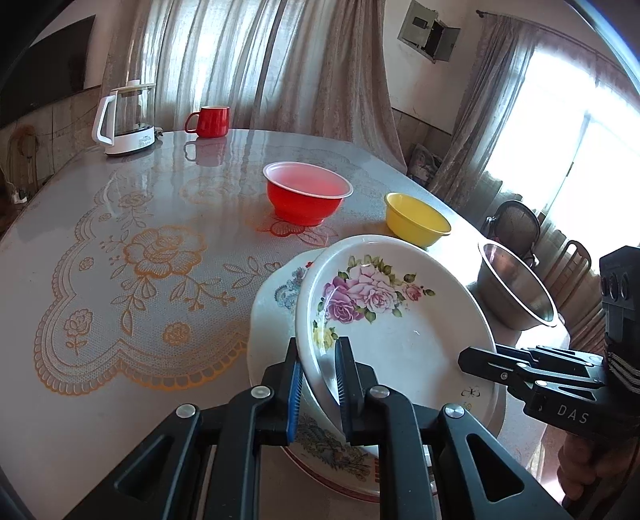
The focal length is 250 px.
> how far away is the point at 121,367 from the camera in this shot
11.9 centimeters
> What distance separates the point at 457,150 from the camera?
183.4 centimeters
> Taking the point at 307,464 as the reference, how far behind it is the point at 480,98 in depth?
133.4 centimeters
> Has the point at 253,404 got more than 9 centimeters of space between it and the camera? Yes or no?
no
> Which one is deeper in the image, the point at 151,163 or the point at 448,312?
the point at 151,163
> How long would a straight line from the point at 121,367 to the point at 480,98 be?
272.2 centimeters
